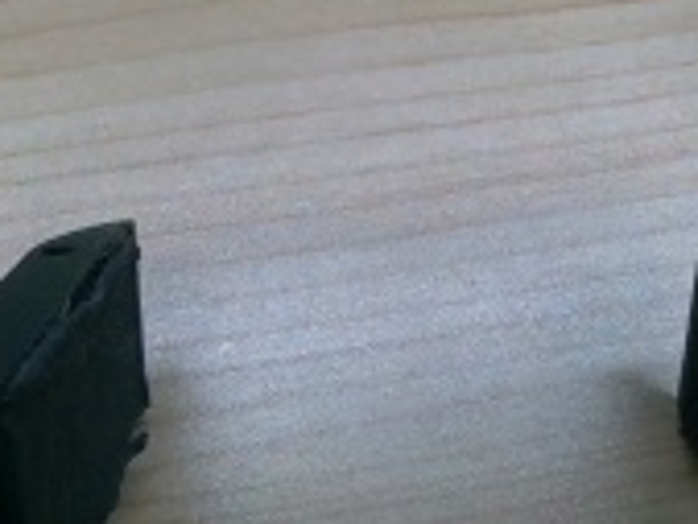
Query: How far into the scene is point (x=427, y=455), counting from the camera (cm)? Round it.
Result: I'd say 11 cm.
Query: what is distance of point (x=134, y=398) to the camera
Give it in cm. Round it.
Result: Somewhere near 9 cm.
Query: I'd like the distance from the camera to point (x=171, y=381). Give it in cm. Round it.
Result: 11 cm from the camera.
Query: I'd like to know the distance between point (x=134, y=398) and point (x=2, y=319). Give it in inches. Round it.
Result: About 1 in apart.
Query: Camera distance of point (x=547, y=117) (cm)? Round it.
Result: I'd estimate 13 cm.
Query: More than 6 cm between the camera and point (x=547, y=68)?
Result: yes
